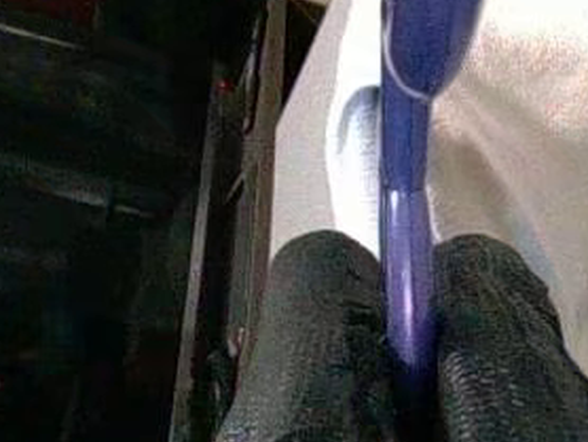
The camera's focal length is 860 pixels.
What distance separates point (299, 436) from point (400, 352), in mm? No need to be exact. 13
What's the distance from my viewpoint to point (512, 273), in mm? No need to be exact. 78
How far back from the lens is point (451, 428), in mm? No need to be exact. 65
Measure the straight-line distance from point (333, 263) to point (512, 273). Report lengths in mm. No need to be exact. 17
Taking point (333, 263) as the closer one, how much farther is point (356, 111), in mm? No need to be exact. 45
